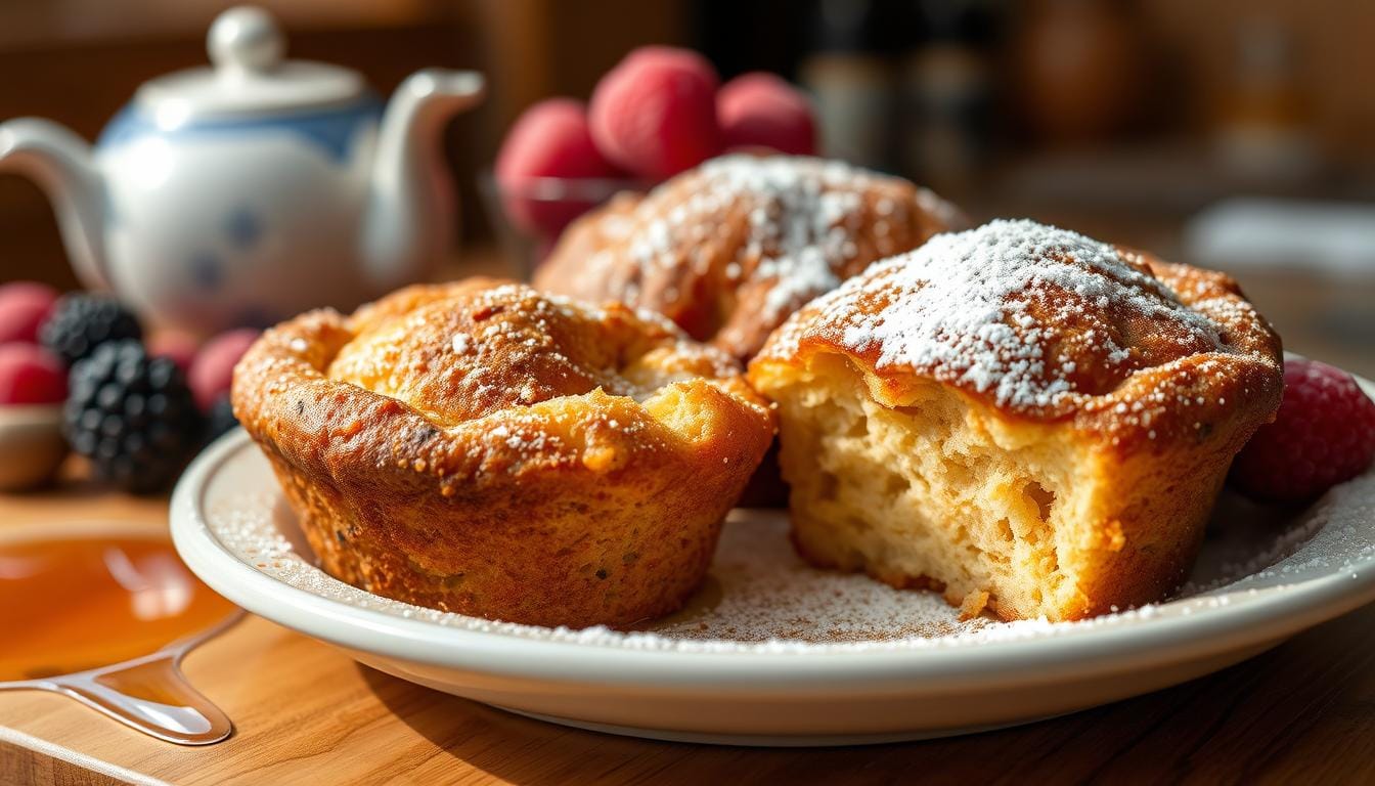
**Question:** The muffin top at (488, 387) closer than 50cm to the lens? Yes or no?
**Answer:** yes

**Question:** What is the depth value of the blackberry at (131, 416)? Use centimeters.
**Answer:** 39.0cm

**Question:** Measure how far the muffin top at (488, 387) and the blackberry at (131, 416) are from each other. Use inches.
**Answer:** 4.4in

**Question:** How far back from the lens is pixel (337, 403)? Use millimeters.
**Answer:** 303mm

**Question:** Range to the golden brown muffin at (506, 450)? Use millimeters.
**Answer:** 294mm

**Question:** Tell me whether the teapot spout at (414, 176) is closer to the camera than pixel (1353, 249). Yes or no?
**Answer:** yes

